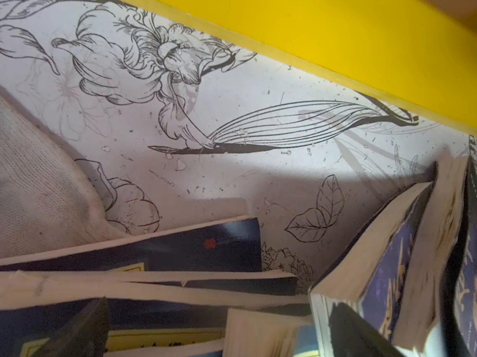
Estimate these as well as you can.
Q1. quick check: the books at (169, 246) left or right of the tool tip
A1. Left.

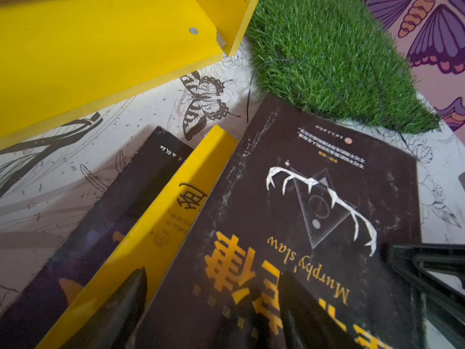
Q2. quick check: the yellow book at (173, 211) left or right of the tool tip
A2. Left.

